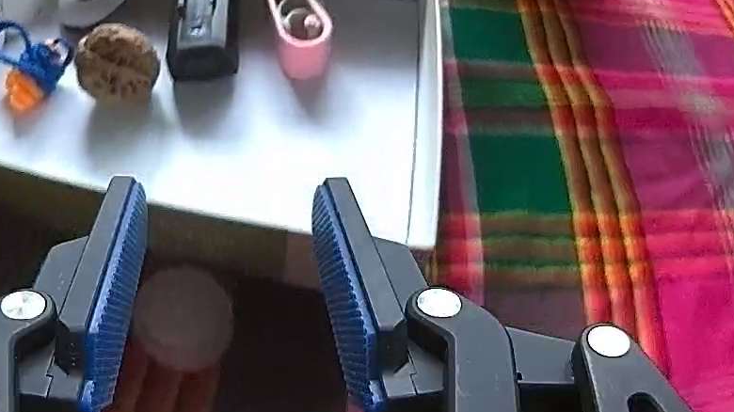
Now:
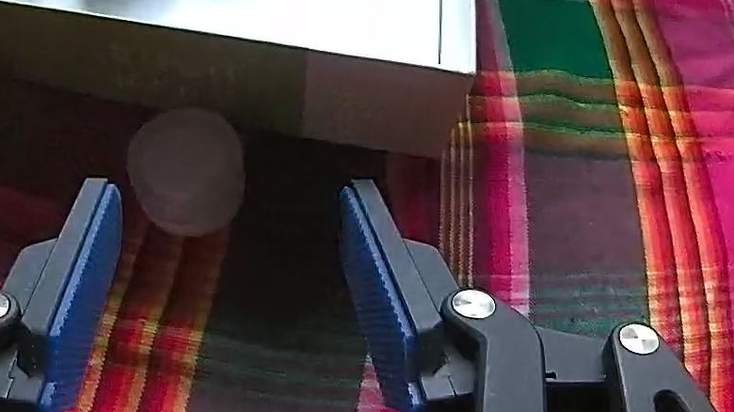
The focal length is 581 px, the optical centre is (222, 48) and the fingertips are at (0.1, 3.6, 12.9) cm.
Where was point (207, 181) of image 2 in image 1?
[200, 331]
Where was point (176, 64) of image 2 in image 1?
[173, 231]
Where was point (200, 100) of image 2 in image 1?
[194, 255]
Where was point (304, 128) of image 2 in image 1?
[286, 280]
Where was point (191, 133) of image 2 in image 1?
[185, 290]
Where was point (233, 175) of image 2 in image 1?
[223, 324]
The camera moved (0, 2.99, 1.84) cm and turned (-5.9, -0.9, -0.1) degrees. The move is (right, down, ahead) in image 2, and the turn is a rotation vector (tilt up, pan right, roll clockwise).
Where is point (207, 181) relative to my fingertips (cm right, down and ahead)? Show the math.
Match in image 1: (200, 331)
Lens distortion: too large to triangulate
Estimated depth ≈ 12.8 cm
Right of the camera = (x - centre x) * depth / focal length = (207 - 222) * 12.8 / 581 = -0.3 cm
Down from the camera = (y - centre y) * depth / focal length = (181 - 48) * 12.8 / 581 = 2.9 cm
Offset = (right, down, depth) - fingertips = (-0.3, 2.9, 12.8) - (0.1, 3.6, 12.9) = (-0.4, -0.7, -0.1) cm
Is that point where the fingertips would close? yes
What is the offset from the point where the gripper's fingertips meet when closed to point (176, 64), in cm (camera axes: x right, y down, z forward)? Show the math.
Match in image 1: (173, 231)
Lens distortion: small
Corrected for the turn = (173, 231) rotated by (5.9, 0.9, 0.1) degrees = (183, 167)
Shift in y = 167 - 64 = 103 px
Pixels from centre = 167 - 48 = 119 px
Depth = (focal length * move down - pixels from centre * move ahead) / shift = (581 * 2.99 - 119 * 1.84) / 103 = (1737.19 - 218.96) / 103 = 1518.23 / 103 = 14.7 cm
Right of the camera = (x - centre x) * depth / focal length = (176 - 222) * 14.7 / 581 = -1.2 cm
Down from the camera = (y - centre y) * depth / focal length = (64 - 48) * 14.7 / 581 = 0.4 cm
Offset = (right, down, depth) - fingertips = (-1.2, 0.4, 14.7) - (0.1, 3.6, 12.9) = (-1.3, -3.2, 1.8) cm
Is that point where the fingertips would close? no
